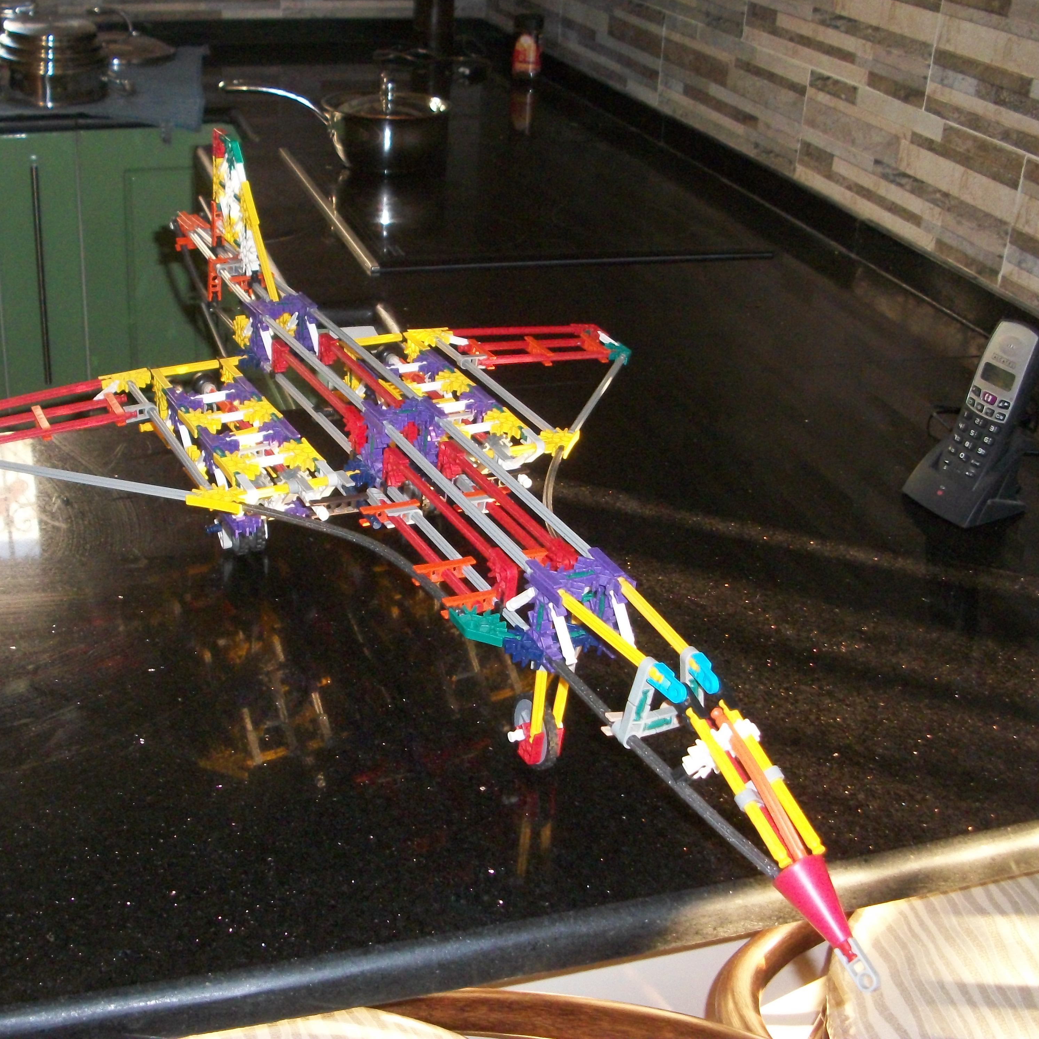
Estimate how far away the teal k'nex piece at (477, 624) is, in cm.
73.7
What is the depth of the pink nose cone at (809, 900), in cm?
57.8
